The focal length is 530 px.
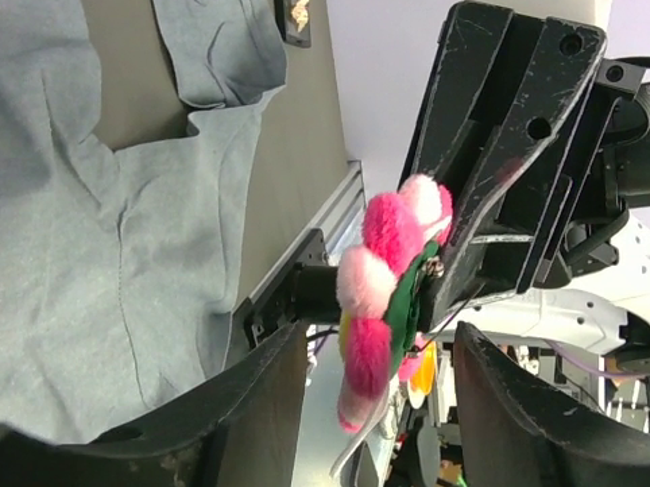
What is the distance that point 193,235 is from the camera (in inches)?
15.52

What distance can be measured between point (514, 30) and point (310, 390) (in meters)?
0.515

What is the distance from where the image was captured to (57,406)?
11.15 inches

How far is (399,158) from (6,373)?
613 millimetres

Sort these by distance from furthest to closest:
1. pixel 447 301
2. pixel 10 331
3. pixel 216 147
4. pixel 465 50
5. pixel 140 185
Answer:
pixel 216 147, pixel 140 185, pixel 10 331, pixel 465 50, pixel 447 301

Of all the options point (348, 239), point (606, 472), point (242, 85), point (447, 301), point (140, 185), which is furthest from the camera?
point (348, 239)

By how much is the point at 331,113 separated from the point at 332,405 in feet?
1.276

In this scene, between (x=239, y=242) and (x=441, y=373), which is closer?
(x=239, y=242)

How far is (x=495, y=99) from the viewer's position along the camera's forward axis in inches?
7.39

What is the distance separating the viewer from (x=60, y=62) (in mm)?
272

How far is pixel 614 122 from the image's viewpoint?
0.247 meters

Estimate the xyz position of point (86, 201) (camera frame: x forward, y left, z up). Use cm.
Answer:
(30.4, 13.1, 2.3)

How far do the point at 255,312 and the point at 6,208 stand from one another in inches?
10.84

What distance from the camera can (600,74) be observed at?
18.9cm

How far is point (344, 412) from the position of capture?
122 mm

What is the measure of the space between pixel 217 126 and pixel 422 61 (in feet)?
1.263

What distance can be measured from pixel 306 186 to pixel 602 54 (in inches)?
18.33

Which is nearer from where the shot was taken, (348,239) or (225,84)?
(225,84)

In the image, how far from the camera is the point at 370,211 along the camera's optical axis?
0.122 meters

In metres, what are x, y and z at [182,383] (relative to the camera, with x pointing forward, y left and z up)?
(0.381, 0.101, -0.100)

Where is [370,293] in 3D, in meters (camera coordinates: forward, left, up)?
(0.116, -0.010, -0.011)

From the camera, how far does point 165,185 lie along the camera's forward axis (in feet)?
1.172
